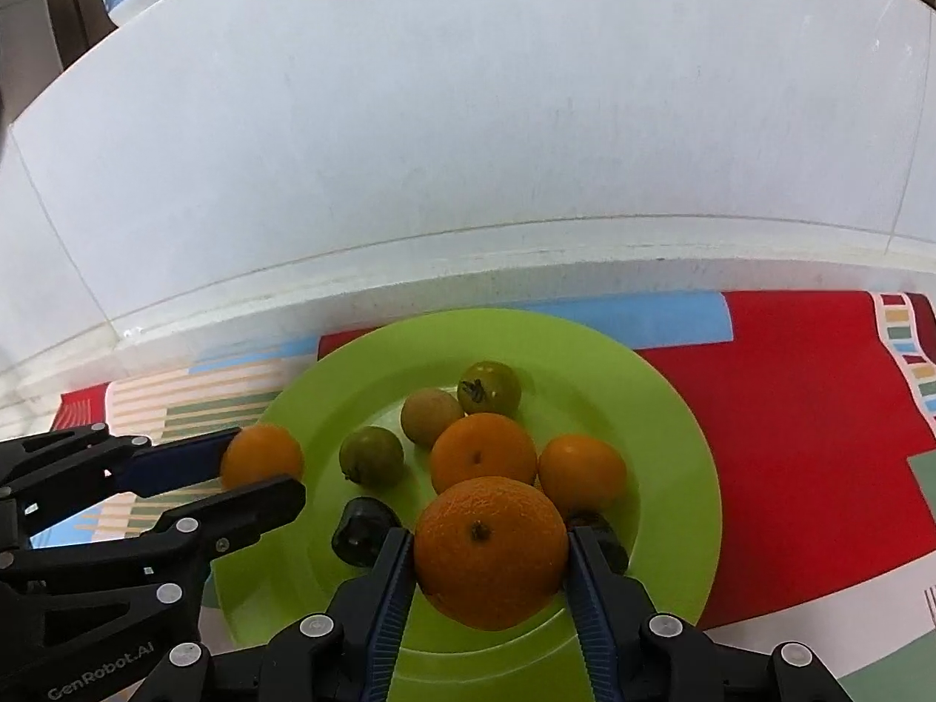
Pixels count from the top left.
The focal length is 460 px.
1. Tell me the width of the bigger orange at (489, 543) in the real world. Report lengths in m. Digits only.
0.04
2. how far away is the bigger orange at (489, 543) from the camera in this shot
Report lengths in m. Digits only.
0.10
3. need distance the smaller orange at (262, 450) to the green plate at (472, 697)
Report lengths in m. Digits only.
0.12
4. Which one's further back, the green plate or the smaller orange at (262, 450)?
smaller orange
